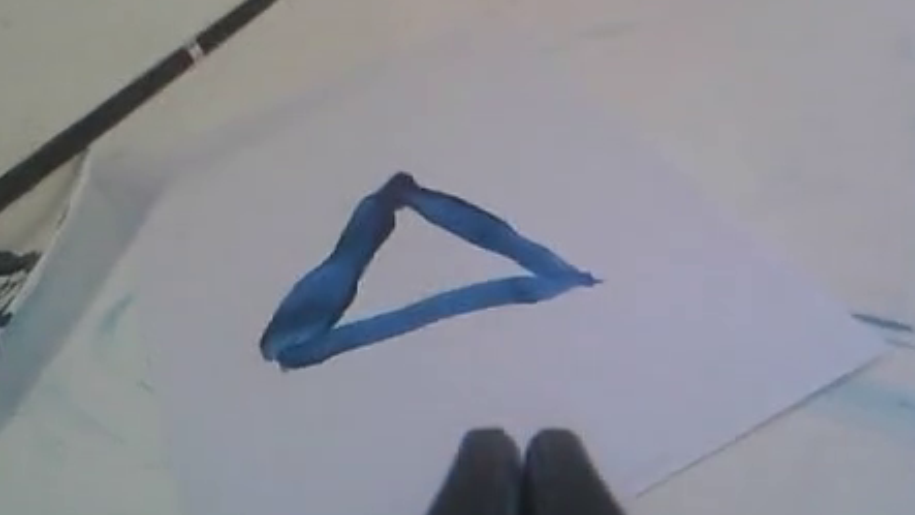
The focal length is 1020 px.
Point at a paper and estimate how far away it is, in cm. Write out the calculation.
Pixel: (649, 331)
Endpoints: (171, 449), (686, 186)
Size in pixels = sqrt((686 - 171)^2 + (449 - 186)^2) = 578 px
Physical size: about 21.4 cm
Distance = focal length * physical size / size in pixels = 1020 * 21.4 / 578 = 37.8 cm
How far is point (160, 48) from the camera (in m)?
0.60
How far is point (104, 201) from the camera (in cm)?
48.4
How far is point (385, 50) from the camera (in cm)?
54.2
